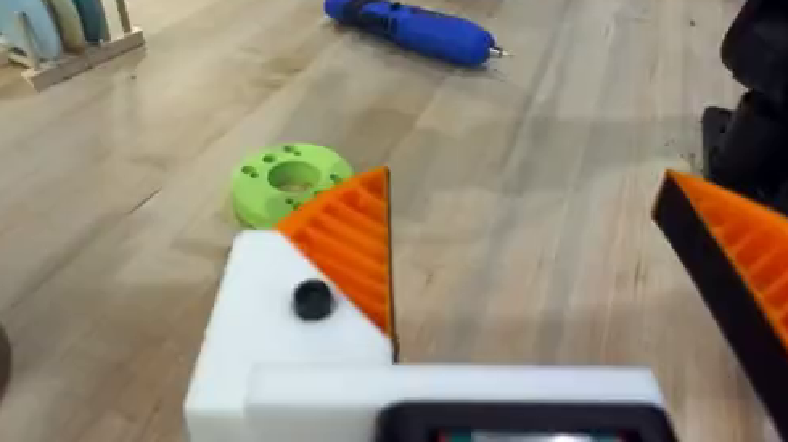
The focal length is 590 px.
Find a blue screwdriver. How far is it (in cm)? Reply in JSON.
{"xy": [443, 37], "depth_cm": 60.1}
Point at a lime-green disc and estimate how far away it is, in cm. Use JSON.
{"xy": [288, 171], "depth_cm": 43.4}
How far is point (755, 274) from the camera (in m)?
0.17
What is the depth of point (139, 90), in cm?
54.3
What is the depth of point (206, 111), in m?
0.52
